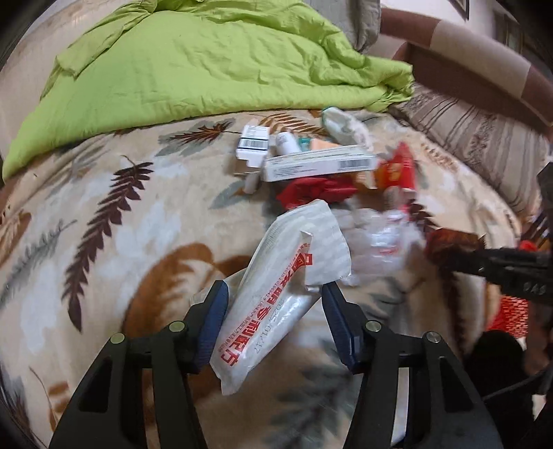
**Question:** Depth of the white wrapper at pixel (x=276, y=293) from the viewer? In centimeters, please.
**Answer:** The white wrapper at pixel (x=276, y=293) sits about 10.2 centimeters away.

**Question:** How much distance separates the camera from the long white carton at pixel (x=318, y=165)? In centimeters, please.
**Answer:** Somewhere near 18.7 centimeters.

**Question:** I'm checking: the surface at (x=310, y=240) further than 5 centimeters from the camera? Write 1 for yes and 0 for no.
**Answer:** 1

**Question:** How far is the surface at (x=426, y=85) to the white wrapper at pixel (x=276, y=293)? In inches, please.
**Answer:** Approximately 40.1 inches.

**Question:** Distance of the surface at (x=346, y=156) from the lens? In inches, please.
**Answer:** Estimated at 7.4 inches.

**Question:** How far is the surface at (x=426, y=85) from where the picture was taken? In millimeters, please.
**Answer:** Approximately 566 millimeters.

